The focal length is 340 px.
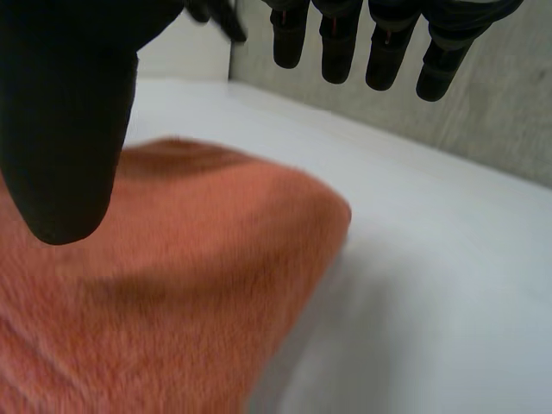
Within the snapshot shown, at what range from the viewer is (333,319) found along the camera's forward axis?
0.674 ft

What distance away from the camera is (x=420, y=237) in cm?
30.6

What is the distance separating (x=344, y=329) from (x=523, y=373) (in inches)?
4.01

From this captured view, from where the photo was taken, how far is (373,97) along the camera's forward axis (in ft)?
2.197

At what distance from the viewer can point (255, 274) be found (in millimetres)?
189

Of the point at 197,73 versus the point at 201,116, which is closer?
the point at 201,116

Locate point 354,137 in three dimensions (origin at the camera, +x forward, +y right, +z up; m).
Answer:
(0.584, 0.139, 0.114)

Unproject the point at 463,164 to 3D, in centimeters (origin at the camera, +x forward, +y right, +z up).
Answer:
(55.9, 31.6, 6.6)

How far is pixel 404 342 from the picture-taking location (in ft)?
0.648

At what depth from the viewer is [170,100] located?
59.9 centimetres

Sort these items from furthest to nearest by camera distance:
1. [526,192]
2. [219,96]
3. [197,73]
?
[197,73]
[219,96]
[526,192]

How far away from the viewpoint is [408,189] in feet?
1.323

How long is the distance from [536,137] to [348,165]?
313 millimetres

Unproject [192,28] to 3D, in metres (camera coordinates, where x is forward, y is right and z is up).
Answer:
(0.794, -0.189, 0.413)

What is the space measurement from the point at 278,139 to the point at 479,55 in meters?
0.352

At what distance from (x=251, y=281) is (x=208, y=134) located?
0.321 m

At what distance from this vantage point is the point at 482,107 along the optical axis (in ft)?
1.799

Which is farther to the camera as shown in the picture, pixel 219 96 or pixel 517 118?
pixel 219 96

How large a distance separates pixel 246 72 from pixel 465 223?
0.700 metres

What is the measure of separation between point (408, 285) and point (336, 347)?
86mm

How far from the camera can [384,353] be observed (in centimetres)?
18.9

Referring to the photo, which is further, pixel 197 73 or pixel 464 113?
pixel 197 73

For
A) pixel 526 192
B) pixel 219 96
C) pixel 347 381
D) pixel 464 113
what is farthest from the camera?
pixel 219 96
